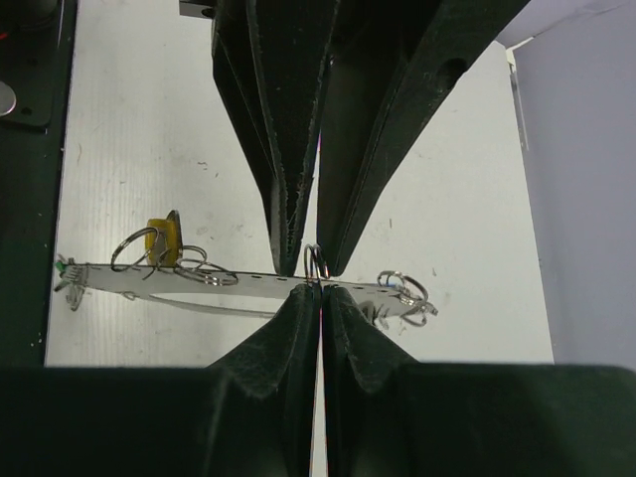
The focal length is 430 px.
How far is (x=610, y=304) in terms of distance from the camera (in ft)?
2.184

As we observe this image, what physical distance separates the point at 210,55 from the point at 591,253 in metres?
0.655

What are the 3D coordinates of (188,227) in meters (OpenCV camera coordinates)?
(-0.110, -0.010, 0.371)

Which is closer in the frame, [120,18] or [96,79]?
[96,79]

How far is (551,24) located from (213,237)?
0.766 m

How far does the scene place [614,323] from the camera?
2.159 feet

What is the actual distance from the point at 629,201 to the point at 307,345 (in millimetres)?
753

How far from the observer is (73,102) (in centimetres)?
33.7

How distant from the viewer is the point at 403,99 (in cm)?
10.6

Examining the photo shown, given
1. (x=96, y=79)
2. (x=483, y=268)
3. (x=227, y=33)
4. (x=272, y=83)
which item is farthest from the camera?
(x=483, y=268)

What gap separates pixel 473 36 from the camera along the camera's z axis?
96 millimetres

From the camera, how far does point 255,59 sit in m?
0.095

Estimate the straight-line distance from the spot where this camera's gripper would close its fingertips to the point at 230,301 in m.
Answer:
0.247

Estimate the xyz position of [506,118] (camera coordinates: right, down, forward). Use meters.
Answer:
(0.337, -0.214, 0.759)

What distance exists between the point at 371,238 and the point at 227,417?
1.549 feet

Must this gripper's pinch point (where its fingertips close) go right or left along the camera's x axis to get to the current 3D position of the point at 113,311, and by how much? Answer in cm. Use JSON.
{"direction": "left", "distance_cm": 15.2}

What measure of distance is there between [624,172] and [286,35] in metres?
0.761

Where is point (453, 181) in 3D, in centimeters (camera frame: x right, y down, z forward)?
(19.8, -8.3, 62.2)

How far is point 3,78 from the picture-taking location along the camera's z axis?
0.307 metres

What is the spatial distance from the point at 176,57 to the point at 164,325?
0.242 metres

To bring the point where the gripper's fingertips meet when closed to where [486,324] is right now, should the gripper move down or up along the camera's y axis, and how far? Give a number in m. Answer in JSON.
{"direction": "down", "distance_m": 0.102}

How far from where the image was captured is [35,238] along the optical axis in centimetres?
30.2

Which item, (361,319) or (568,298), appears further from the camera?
(568,298)

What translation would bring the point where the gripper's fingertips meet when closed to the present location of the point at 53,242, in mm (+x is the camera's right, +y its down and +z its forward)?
(-189, -15, 159)

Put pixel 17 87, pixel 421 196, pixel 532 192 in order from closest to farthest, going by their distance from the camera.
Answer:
pixel 17 87 → pixel 421 196 → pixel 532 192

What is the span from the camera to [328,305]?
117 millimetres

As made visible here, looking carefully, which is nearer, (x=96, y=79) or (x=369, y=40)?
(x=369, y=40)
